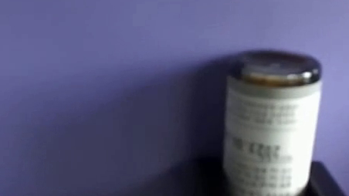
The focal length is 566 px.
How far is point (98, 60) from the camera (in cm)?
15.7
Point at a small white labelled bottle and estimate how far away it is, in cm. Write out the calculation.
Pixel: (270, 134)
Edge pixels: (224, 171), (308, 179)
Apparent size = √((308 - 224)² + (179 - 171)²) = 84 px
Actual size ≈ 2.3 cm
Distance = focal length × actual size / apparent size = 566 × 2.3 / 84 = 15.5 cm
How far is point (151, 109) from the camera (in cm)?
16.4
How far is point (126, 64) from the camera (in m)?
0.158
